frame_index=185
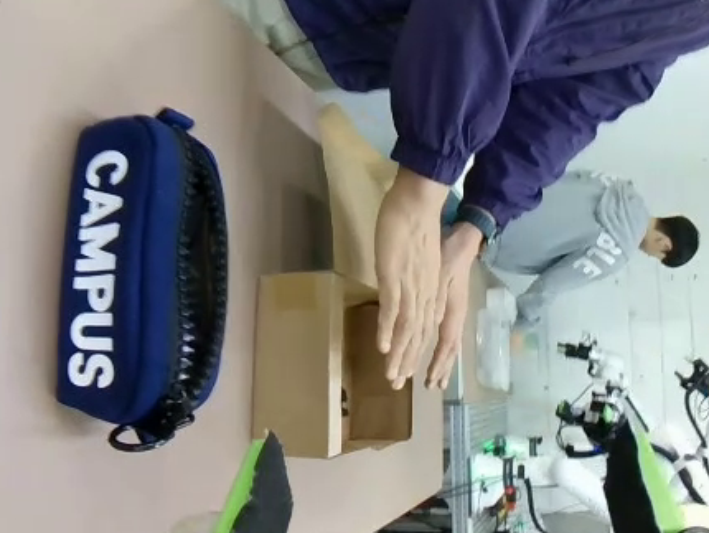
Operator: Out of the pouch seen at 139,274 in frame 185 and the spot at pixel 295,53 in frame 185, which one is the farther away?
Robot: the spot at pixel 295,53 in frame 185
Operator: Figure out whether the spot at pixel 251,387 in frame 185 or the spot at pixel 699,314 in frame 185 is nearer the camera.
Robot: the spot at pixel 251,387 in frame 185
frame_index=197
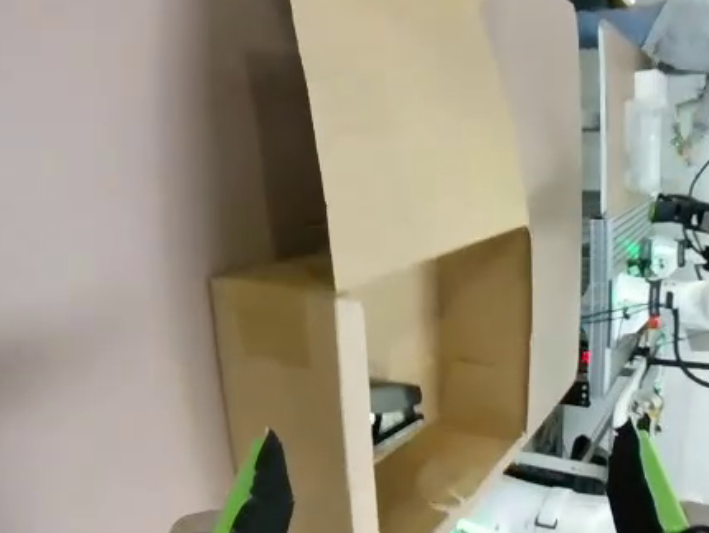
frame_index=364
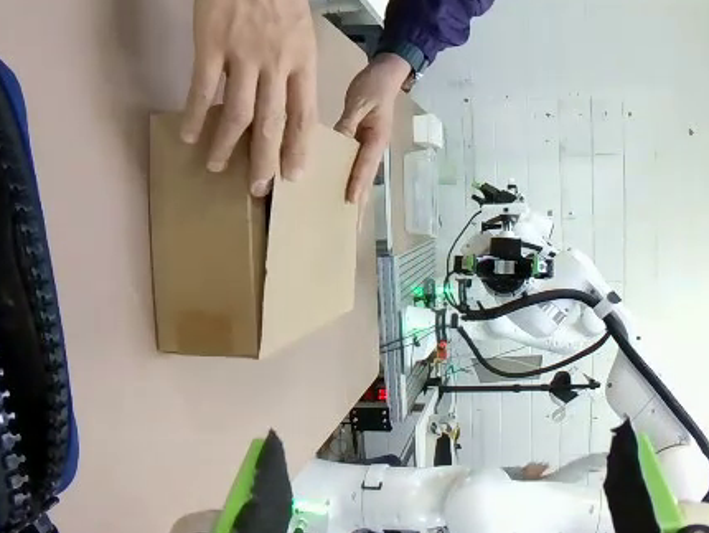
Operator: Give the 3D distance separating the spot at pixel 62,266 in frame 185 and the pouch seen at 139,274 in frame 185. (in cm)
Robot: roughly 7.8 cm
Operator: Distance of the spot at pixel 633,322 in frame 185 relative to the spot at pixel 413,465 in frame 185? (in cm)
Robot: roughly 268.6 cm
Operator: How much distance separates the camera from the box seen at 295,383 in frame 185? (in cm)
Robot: roughly 57.1 cm
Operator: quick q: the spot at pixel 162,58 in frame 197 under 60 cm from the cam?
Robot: yes
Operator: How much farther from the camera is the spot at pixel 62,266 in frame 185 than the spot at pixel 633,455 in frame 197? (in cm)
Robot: 26.2 cm
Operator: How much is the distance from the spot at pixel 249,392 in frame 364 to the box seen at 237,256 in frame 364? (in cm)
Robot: roughly 22.7 cm
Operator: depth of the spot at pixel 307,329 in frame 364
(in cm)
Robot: roughly 51.2 cm
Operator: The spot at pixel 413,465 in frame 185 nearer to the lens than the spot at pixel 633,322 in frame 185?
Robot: yes
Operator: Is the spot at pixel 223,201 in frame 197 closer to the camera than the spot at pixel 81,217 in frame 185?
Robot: yes
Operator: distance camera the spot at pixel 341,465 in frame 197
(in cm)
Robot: roughly 28.1 cm
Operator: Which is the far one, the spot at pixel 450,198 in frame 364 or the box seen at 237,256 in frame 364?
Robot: the spot at pixel 450,198 in frame 364
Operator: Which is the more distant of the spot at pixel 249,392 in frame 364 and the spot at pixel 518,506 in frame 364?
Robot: the spot at pixel 518,506 in frame 364
